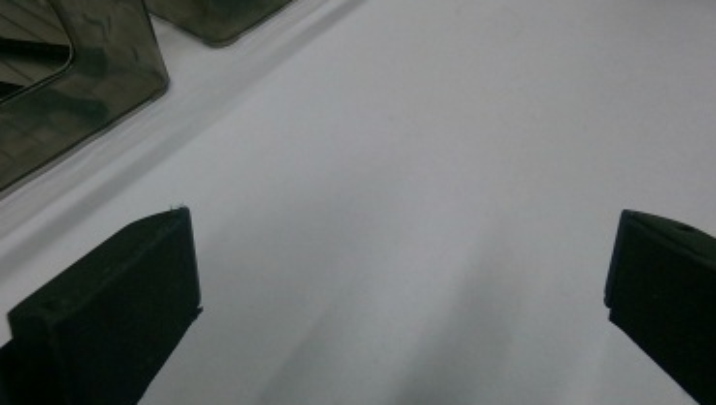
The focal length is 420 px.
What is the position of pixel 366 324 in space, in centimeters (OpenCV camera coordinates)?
(0.3, 4.0, 13.7)

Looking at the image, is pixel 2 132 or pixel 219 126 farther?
pixel 219 126

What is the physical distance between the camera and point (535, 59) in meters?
0.229

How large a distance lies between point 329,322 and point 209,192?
0.230ft

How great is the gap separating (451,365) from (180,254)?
90 millimetres

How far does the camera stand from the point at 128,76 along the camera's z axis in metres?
0.175

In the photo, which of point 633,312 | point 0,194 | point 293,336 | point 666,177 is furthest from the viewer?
point 666,177

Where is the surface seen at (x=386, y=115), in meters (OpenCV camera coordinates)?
(0.013, -0.041, 0.195)

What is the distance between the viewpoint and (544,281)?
150 mm

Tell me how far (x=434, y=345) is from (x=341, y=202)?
0.063 m

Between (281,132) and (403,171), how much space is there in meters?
0.056

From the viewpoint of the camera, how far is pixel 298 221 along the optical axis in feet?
0.521

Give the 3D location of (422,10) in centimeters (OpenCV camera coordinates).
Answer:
(3.9, -11.6, 25.0)

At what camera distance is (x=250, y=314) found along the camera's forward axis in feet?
0.450

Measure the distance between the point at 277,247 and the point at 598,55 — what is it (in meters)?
0.211

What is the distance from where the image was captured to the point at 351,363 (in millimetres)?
130

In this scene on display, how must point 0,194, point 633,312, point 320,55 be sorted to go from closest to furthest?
point 633,312, point 0,194, point 320,55

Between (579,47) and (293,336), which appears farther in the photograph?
(579,47)

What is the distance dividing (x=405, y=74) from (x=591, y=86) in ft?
0.325

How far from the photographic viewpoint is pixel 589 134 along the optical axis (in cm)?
19.6

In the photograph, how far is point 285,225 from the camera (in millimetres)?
157

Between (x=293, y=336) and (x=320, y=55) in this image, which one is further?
(x=320, y=55)

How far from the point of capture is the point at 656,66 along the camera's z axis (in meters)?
0.232
